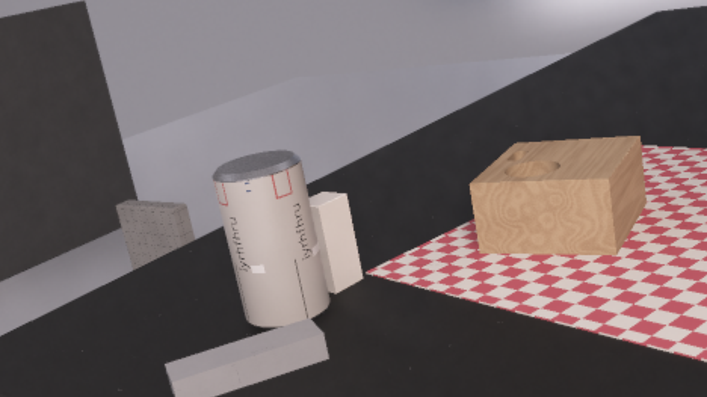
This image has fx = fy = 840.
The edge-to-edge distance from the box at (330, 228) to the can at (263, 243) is 8 millimetres.
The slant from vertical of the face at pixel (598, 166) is 90°.
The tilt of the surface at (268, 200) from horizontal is 90°.
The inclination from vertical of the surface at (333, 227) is 0°.
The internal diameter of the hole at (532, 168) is 43 millimetres.
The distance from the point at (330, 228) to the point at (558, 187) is 173 millimetres.
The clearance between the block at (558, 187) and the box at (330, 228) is 96 millimetres.
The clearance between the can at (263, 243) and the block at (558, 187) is 131 millimetres.
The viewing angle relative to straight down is 74°.
